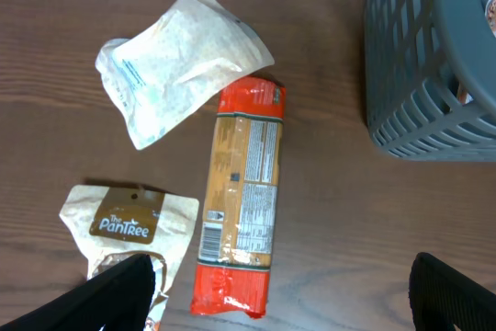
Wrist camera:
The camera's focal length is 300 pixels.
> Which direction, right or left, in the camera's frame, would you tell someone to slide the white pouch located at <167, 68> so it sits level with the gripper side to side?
Right.
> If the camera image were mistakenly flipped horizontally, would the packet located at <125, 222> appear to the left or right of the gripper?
Right.
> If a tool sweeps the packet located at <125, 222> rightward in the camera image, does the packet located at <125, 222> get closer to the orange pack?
Yes.
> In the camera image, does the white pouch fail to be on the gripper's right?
Yes.
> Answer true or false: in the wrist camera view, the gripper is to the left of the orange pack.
False.
